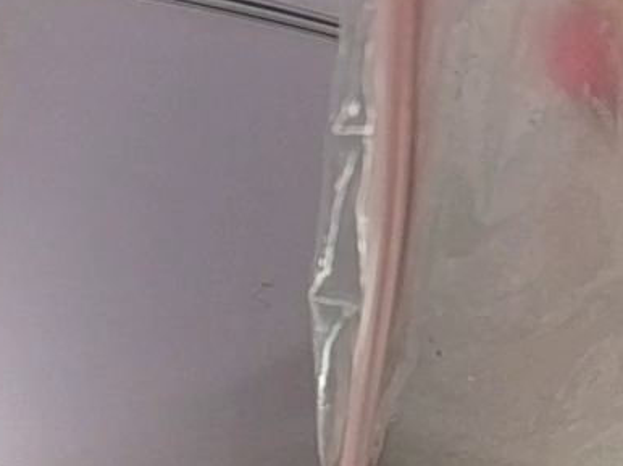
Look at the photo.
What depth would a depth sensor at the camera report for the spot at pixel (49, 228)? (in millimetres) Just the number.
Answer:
737
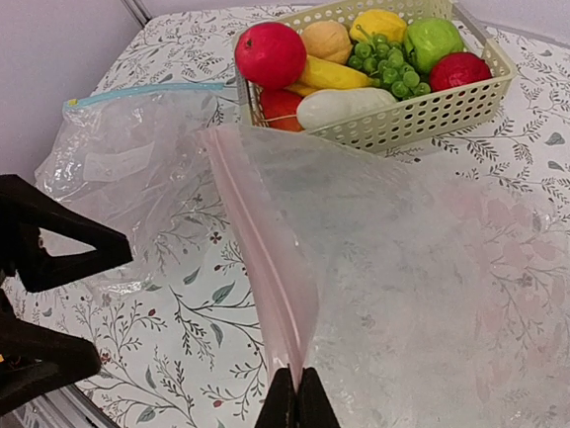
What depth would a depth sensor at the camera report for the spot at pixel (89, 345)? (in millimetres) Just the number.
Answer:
95
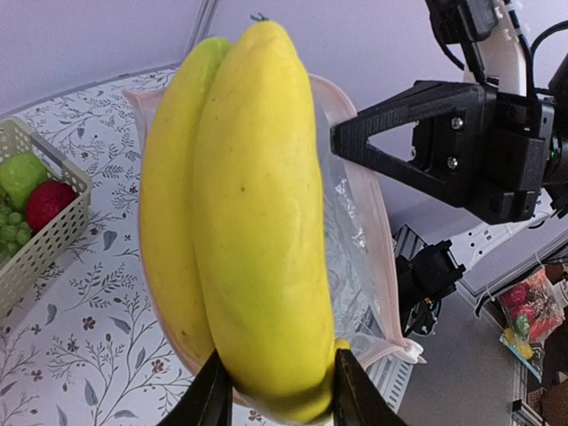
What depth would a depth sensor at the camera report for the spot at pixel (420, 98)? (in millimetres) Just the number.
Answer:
131
